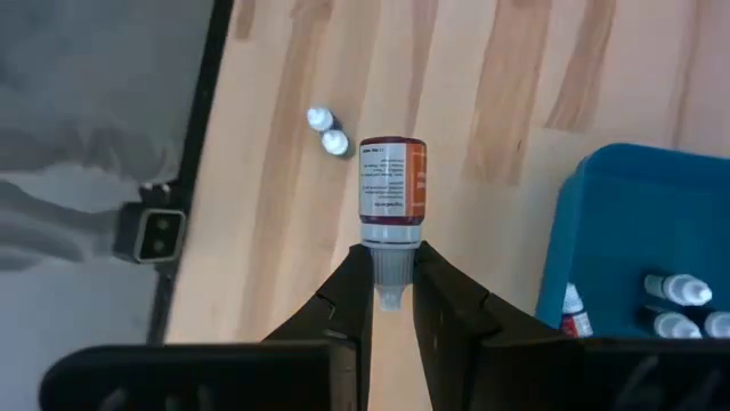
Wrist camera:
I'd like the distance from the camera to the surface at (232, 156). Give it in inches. About 13.2 inches
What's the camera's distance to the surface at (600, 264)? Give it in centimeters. About 26.7 centimeters
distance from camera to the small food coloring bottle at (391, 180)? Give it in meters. About 0.103 meters
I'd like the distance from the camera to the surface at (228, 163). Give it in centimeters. About 33.5 centimeters
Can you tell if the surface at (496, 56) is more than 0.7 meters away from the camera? No
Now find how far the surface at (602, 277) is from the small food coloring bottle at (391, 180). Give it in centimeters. About 24.1 centimeters
